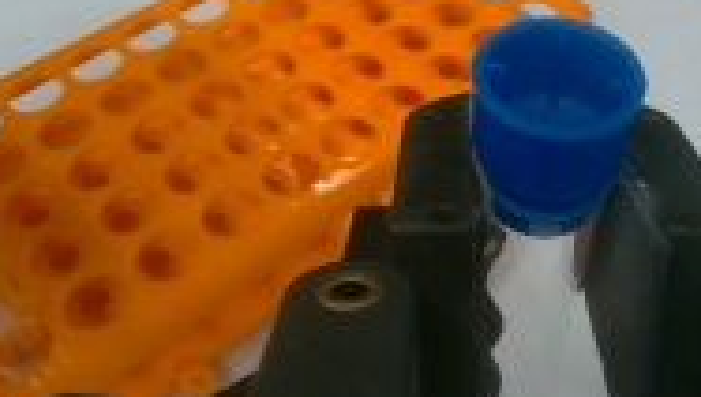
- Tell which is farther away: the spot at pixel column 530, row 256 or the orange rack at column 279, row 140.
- the orange rack at column 279, row 140
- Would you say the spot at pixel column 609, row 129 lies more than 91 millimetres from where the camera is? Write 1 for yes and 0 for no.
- 0
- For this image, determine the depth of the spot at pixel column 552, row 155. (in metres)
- Close to 0.074 metres.
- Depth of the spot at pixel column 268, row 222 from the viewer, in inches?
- The camera is 9.9 inches from the spot at pixel column 268, row 222.
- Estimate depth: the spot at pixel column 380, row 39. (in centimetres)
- The spot at pixel column 380, row 39 sits about 29.6 centimetres away.
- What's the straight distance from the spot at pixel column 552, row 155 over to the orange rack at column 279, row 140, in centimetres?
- Roughly 20.2 centimetres in a straight line.
